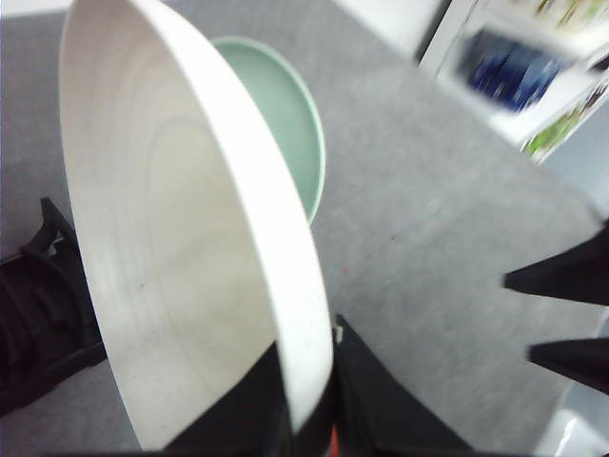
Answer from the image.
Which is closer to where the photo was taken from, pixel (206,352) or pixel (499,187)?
pixel (206,352)
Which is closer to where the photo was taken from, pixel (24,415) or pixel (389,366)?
pixel (24,415)
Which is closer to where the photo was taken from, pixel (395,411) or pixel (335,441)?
pixel (395,411)
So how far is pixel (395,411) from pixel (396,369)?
14.6 inches
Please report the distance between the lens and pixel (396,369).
16.9 inches
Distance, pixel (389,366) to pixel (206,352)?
11.1 inches
